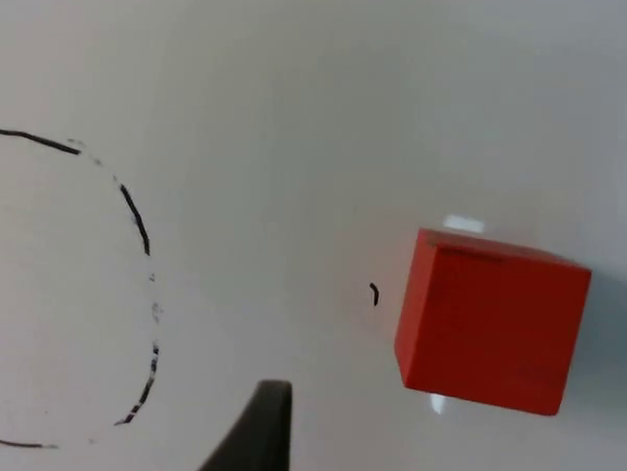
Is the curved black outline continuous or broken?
Broken, with gaps

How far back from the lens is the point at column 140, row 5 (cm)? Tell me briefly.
Roughly 25.5 centimeters from the viewpoint.

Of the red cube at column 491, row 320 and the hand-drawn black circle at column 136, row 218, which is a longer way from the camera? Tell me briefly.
The hand-drawn black circle is further.

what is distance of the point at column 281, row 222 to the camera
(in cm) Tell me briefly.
Depth: 25.4 centimeters.

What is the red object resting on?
The red object is on a pale, shiny surface.

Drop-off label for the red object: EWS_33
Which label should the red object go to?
EWS_33

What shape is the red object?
Cube-shaped

